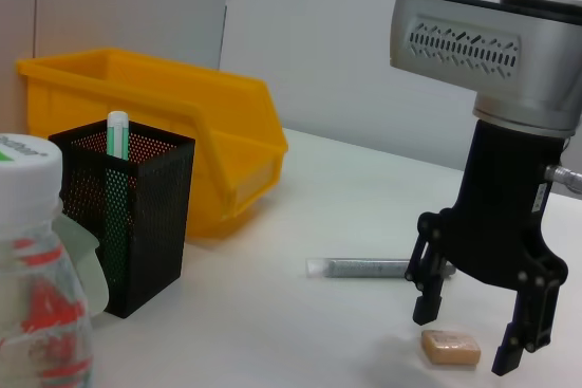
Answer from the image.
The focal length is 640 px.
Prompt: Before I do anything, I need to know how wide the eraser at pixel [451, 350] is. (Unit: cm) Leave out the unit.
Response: 2.2

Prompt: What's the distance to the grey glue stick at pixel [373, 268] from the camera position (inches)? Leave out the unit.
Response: 20.4

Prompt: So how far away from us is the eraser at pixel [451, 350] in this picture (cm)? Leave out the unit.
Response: 41.8

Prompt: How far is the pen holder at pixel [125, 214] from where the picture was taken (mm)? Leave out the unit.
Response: 402

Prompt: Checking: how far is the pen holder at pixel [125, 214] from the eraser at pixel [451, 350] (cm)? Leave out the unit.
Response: 22.7

